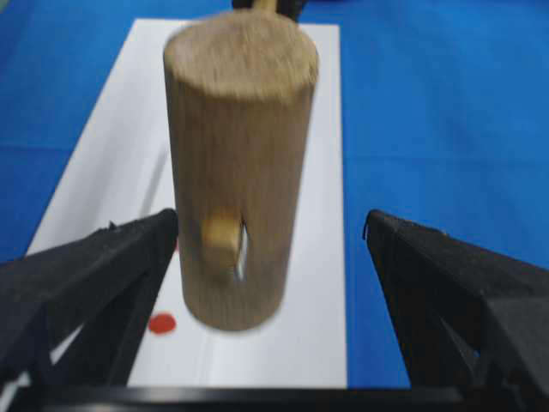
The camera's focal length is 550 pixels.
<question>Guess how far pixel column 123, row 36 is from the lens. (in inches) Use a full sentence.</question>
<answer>The camera sees pixel column 123, row 36 at a depth of 23.3 in.</answer>
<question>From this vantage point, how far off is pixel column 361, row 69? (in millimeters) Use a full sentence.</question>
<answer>In this image, the depth of pixel column 361, row 69 is roughly 548 mm.</answer>
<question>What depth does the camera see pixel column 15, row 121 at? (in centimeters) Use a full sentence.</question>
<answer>The estimated depth of pixel column 15, row 121 from the camera is 49.8 cm.</answer>
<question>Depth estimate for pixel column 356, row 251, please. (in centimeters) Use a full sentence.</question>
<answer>From the viewpoint of this photo, pixel column 356, row 251 is 39.7 cm away.</answer>
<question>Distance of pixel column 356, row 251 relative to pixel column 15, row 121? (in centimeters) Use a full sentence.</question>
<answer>The segment joining pixel column 15, row 121 and pixel column 356, row 251 has a length of 33.1 cm.</answer>
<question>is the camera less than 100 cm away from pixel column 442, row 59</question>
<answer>yes</answer>
